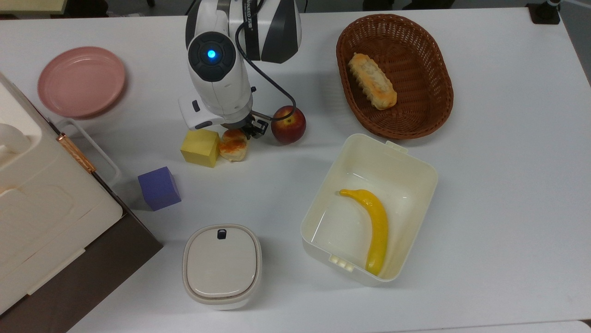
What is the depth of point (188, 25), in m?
0.65
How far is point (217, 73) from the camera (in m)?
0.59
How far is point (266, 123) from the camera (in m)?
0.84
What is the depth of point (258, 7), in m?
0.64
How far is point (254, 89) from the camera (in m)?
0.75
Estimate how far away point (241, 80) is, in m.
0.63
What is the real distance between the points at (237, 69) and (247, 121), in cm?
20.9
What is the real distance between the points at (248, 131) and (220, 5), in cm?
29.0
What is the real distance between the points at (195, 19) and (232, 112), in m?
0.16
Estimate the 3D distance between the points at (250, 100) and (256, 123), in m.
0.11
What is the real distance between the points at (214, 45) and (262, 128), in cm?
26.9
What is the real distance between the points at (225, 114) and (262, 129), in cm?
14.0
